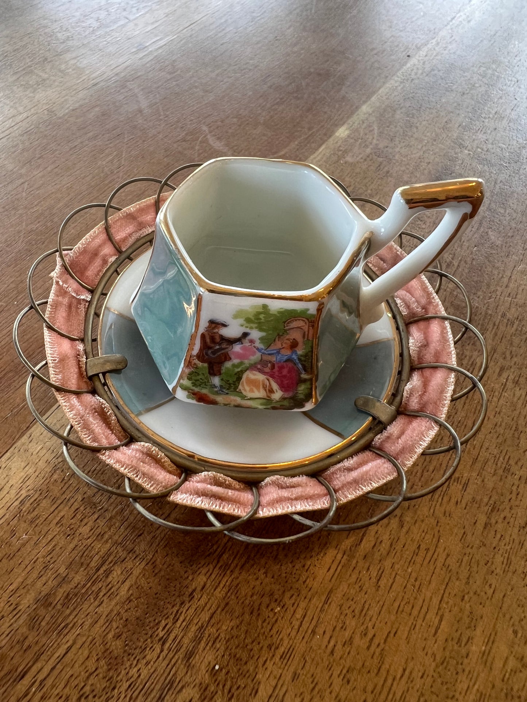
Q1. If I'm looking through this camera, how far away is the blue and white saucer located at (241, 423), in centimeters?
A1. 19.7 centimeters

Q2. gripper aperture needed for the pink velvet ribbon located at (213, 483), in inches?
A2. 4.1 inches

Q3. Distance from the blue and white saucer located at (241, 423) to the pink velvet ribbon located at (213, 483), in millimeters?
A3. 21 millimeters

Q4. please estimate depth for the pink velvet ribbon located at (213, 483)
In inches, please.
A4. 7.2 inches

